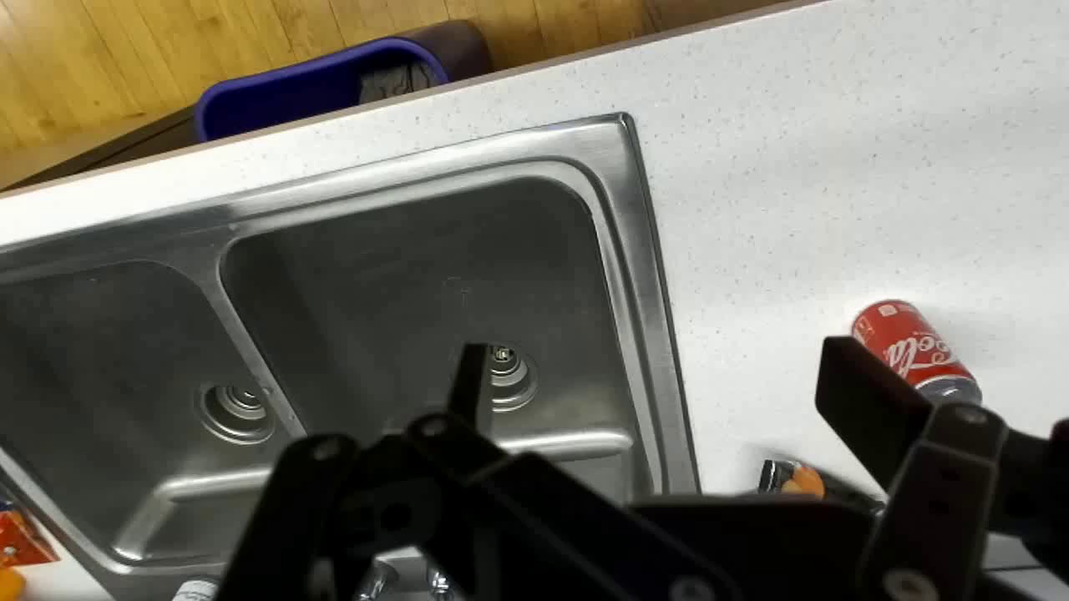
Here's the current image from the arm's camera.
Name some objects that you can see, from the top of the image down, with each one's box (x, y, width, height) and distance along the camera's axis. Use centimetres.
- blue plastic bin: [195, 21, 295, 120]; 95.6 cm
- stainless steel sink: [0, 115, 697, 486]; 81.3 cm
- red soda can: [852, 300, 129, 104]; 48.0 cm
- orange object: [0, 509, 58, 60]; 80.7 cm

